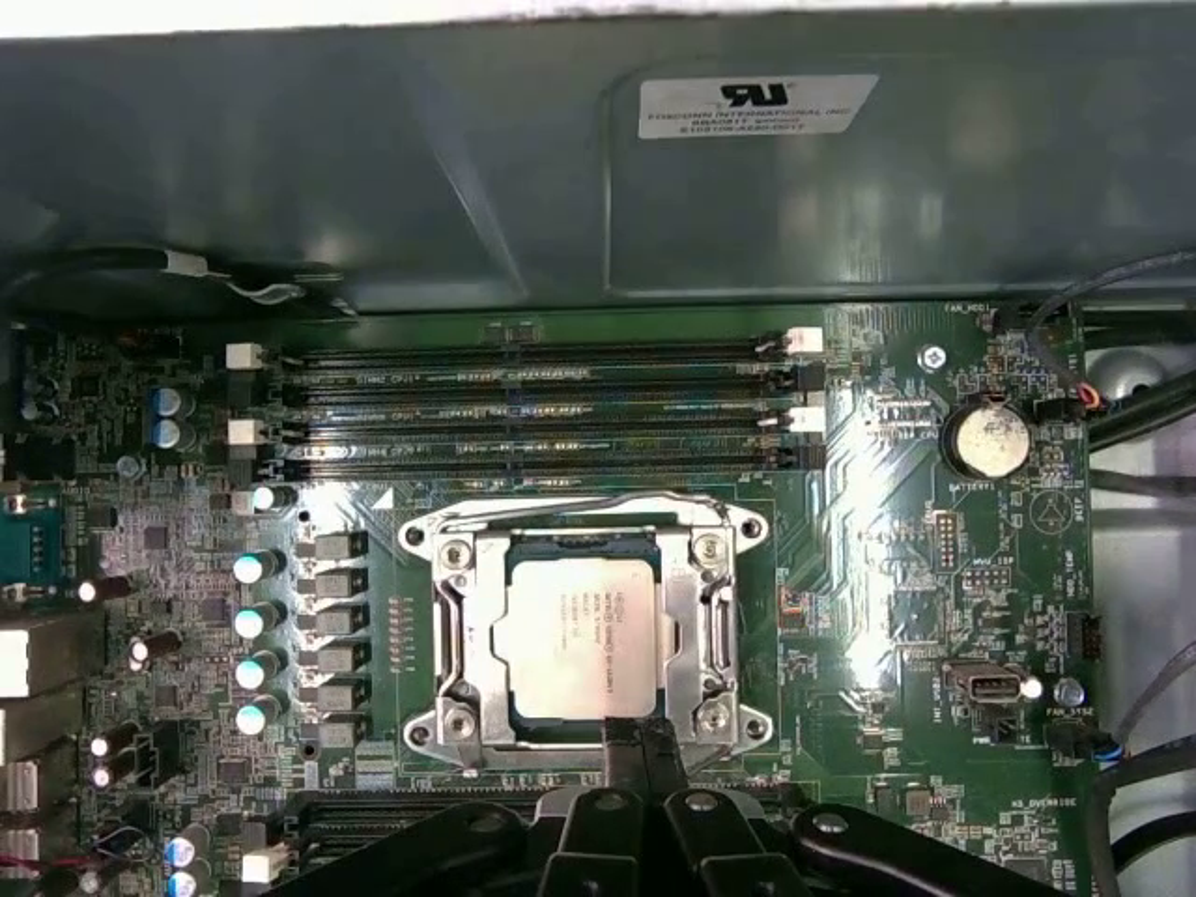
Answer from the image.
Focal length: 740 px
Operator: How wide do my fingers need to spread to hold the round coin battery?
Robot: The breadth of the round coin battery is about 2.3 centimetres.
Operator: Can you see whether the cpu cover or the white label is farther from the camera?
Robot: Seen from the camera, of the cpu cover and the white label the further one is the cpu cover.
